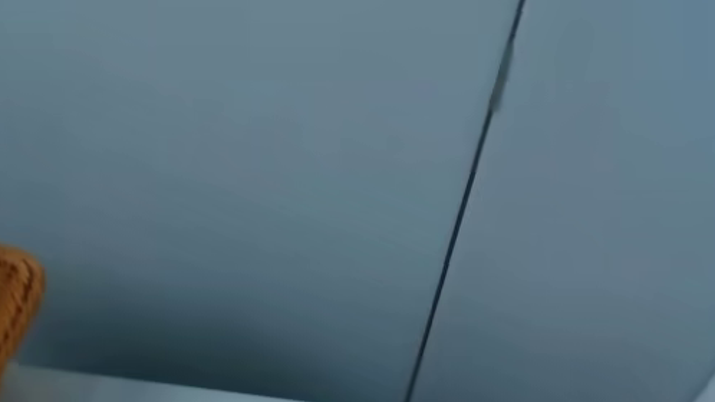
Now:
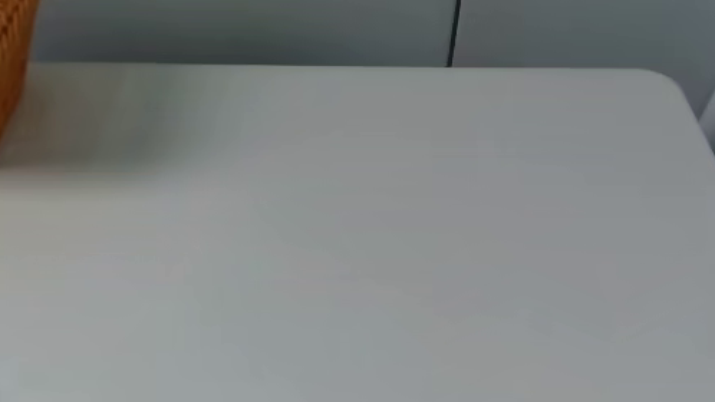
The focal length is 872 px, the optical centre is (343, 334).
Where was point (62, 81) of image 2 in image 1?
[34, 392]
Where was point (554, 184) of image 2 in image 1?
out of view
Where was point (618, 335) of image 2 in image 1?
out of view
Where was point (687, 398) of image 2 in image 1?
out of view
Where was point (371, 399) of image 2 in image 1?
out of view
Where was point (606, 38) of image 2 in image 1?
[562, 382]
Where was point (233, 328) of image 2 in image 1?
out of view
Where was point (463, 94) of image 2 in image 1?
out of view
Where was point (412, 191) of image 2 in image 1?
out of view
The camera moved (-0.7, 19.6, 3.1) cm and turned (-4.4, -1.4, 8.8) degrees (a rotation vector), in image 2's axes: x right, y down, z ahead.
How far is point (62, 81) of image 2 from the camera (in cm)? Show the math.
Same point in image 1: (34, 392)
Lens distortion: small
Corrected for the turn = (34, 392) rotated by (4.4, 1.4, -8.8) degrees = (66, 369)
Parallax in y = 369 - 81 = 288 px
Pixels from centre = 369 - 334 = 35 px
Depth = (focal length * move down - pixels from centre * move ahead) / parallax = (872 * 19.6 - 35 * 3.1) / 288 = (17091.2 - 108.5) / 288 = 16982.7 / 288 = 59.0 cm
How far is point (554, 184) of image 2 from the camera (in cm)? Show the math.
Same point in image 1: out of view, so can't triangulate
Depth by eye ≈ 57.4 cm
